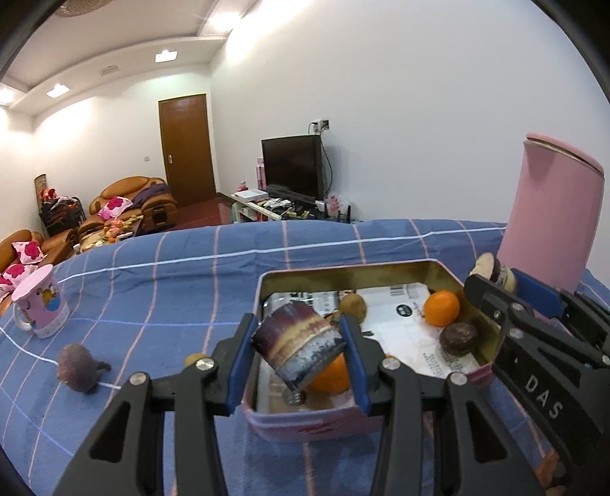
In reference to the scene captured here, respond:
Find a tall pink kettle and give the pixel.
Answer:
[549, 213]

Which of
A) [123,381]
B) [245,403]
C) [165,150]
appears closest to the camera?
[245,403]

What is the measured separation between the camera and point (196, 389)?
2.44 inches

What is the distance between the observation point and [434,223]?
29.5 centimetres

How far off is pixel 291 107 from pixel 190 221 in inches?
87.74

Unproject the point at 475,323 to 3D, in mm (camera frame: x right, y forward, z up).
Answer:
(163, 164, -58)

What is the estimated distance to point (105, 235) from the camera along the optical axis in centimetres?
144.8

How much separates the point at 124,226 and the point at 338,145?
1.836m

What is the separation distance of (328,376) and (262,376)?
2.33 inches

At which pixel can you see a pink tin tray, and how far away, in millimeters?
(267, 281), 233 millimeters

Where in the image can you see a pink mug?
(38, 305)

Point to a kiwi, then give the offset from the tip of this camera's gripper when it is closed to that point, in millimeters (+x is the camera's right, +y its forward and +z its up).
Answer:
(353, 305), offset (52, 84, -7)

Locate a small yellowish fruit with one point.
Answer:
(193, 359)

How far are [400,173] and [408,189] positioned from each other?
0.093m

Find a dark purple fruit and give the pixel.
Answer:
[78, 366]

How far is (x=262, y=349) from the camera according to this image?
0.095 meters

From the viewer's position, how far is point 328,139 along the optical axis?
1.437 metres

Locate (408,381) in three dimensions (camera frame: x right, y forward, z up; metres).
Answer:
(0.037, 0.065, -0.041)

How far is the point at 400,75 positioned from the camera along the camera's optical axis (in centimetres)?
81.9

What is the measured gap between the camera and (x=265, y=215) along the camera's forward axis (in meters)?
1.718

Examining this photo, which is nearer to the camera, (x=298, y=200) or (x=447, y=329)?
(x=447, y=329)

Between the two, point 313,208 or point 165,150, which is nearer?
point 313,208

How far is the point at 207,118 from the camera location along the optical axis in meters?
3.450
